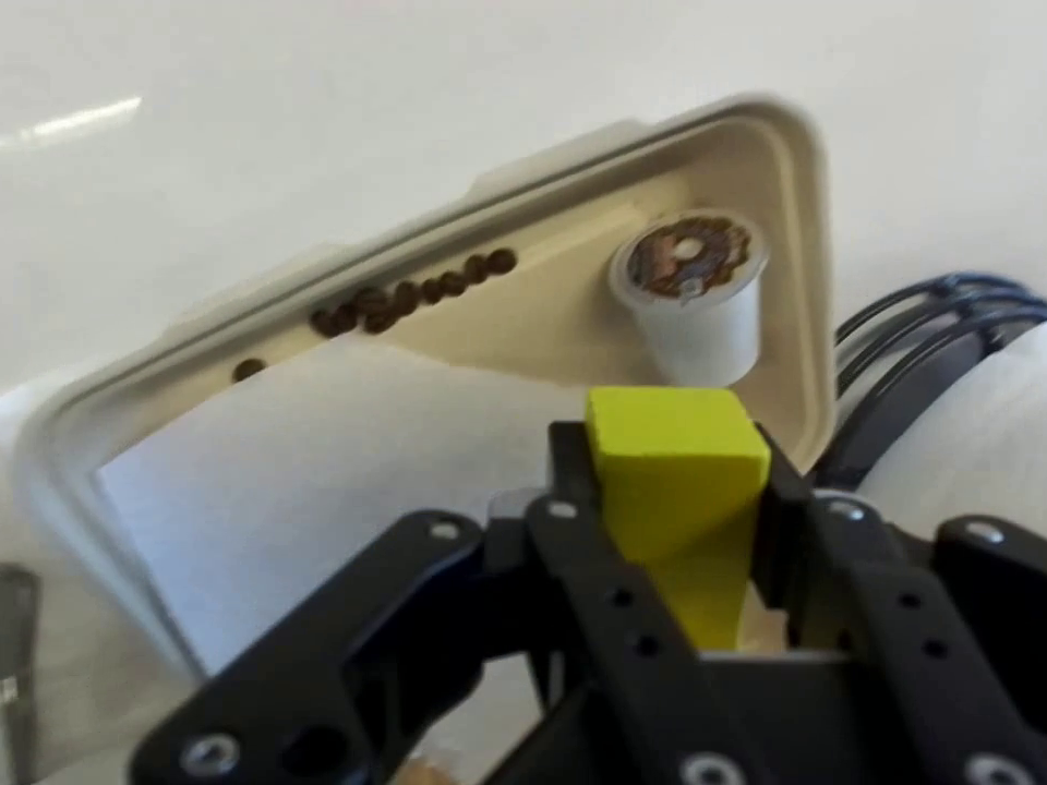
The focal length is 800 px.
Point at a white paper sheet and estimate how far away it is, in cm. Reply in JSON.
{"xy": [328, 435], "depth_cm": 26.7}
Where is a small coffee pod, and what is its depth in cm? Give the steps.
Position in the image: (703, 316)
Opposite edges: (611, 289), (759, 303)
Size in pixels = √((759 − 611)² + (303 − 289)²) = 149 px
Actual size ≈ 4.7 cm
Distance from the camera = focal length × actual size / size in pixels = 800 × 4.7 / 149 = 25.2 cm
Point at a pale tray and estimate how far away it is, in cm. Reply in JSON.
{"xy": [790, 216], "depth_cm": 25.2}
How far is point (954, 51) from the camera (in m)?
0.297
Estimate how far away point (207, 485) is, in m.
0.253
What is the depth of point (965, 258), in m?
0.342
